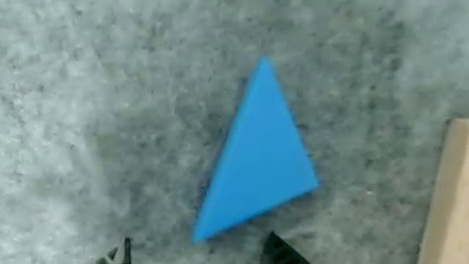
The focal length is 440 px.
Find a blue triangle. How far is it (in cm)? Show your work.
Position in the image: (259, 155)
Opposite edges: (223, 147), (317, 183)
Apparent size = √((317 - 223)² + (183 - 147)²) = 101 px
Physical size ≈ 2.5 cm
Distance = focal length × physical size / apparent size = 440 × 2.5 / 101 = 10.9 cm
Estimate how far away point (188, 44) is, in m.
0.11
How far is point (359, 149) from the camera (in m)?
0.12
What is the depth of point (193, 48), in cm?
10.8
